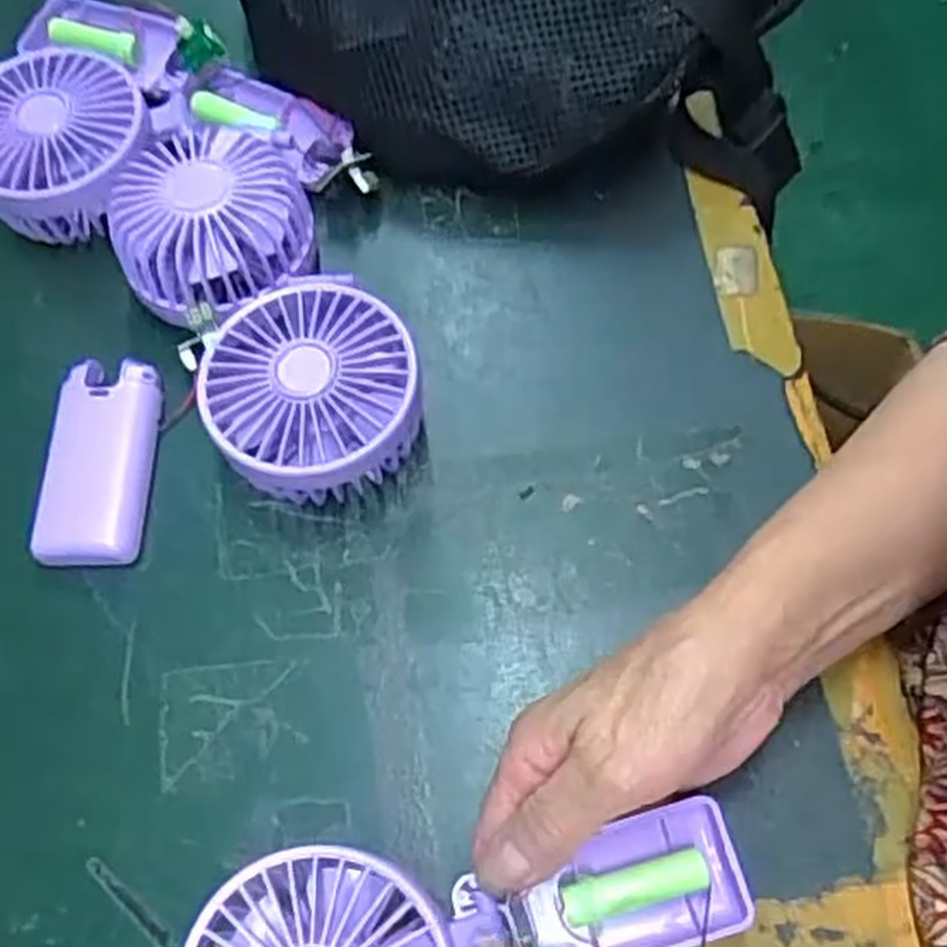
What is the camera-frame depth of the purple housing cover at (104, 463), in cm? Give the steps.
Edges: (123, 360), (88, 568)
Real size across the view ≈ 8.9 cm
Apparent size = sqrt((123 - 88)^2 + (568 - 360)^2) = 211 px
Focal length ≈ 950 px
Depth = focal length * real size / apparent size = 950 * 8.9 / 211 = 40.1 cm
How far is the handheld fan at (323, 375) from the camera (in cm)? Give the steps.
Edges: (319, 275), (319, 503)
Real size across the view ≈ 9.3 cm
Apparent size = 503 - 275 = 228 px
Depth = focal length * real size / apparent size = 950 * 9.3 / 228 = 38.8 cm
